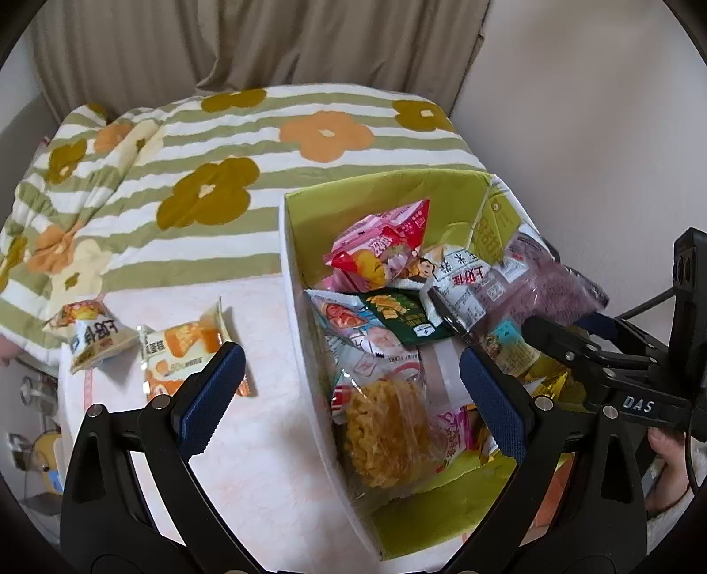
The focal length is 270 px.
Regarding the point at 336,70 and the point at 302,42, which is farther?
the point at 336,70

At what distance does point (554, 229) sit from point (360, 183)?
0.788 m

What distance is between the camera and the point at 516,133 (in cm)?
79.1

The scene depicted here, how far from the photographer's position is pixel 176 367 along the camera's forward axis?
207 millimetres

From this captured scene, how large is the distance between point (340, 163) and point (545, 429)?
0.764 m

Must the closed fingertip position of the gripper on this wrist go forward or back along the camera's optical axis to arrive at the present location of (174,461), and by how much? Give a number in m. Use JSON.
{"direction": "back", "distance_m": 0.088}

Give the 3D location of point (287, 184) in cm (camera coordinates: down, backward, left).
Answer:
(-22.4, -66.5, 17.7)

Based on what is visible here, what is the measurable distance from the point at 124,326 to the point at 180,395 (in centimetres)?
28.0

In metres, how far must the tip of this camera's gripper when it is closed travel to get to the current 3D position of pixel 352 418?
0.070

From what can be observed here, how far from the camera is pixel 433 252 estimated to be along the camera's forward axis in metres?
0.271

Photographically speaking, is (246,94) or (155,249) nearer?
(155,249)

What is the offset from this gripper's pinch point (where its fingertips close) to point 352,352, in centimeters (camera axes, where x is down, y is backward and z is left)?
(3.3, -8.8, 0.3)

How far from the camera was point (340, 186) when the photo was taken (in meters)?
0.247

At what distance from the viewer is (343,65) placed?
98.7cm

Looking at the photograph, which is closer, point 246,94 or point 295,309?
point 295,309

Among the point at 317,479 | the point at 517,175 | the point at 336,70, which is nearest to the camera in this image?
the point at 317,479

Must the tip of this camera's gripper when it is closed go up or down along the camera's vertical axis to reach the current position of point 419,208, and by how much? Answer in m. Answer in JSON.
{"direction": "up", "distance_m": 0.093}

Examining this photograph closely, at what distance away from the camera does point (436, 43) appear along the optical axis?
0.877 m

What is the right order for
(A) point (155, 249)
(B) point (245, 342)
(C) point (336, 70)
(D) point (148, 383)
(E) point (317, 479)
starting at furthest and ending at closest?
(C) point (336, 70), (A) point (155, 249), (B) point (245, 342), (E) point (317, 479), (D) point (148, 383)

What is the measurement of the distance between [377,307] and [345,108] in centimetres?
87.2

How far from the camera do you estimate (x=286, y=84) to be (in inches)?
41.08

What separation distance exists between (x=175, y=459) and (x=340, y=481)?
12.5 cm

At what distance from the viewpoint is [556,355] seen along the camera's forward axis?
116 mm

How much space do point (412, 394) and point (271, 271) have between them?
40.0 cm

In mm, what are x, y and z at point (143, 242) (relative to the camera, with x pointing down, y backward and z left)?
(-69, -505, 509)

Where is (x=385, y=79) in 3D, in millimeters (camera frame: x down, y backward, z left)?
(-939, -1089, -145)

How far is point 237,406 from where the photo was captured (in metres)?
0.245
